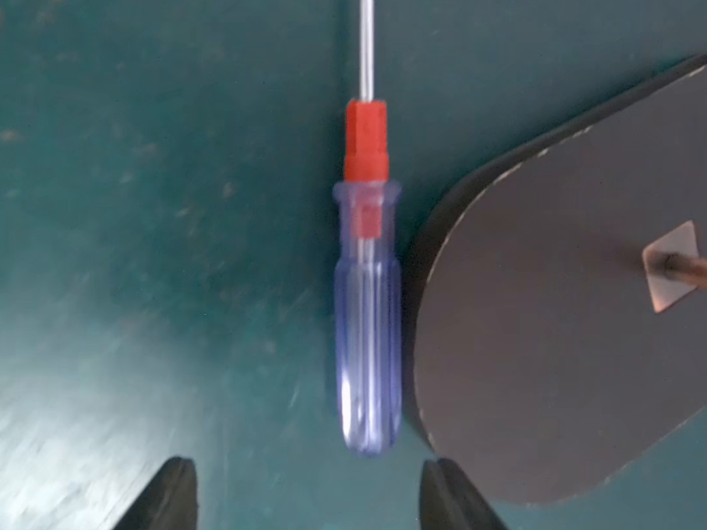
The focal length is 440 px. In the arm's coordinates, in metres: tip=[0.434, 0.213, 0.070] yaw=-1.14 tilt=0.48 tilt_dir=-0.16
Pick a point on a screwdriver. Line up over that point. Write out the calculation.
Screwdriver: at (367, 271)
Spot straight below the gripper: (256, 384)
Offset right in the image ≈ 0.032 m
Offset up in the image ≈ 0.039 m
Image right, in the arm's axes = (cos(yaw), sin(yaw)) = (cos(-1.14), sin(-1.14)) = (0.418, -0.909)
Image up, in the arm's axes = (-sin(yaw), cos(yaw)) = (0.909, 0.418)
Move = offset right · image right + offset up · image up = 0.032 · (0.418, -0.909) + 0.039 · (0.909, 0.418) = (0.049, -0.013) m
New position = tip + move = (0.434, 0.213) + (0.049, -0.013) = (0.483, 0.200) m
Length of the move = √(0.049² + (-0.013)²) = 0.051 m
Lined up before the move (within 0.02 m)? 0.051 ≥ 0.02, so no
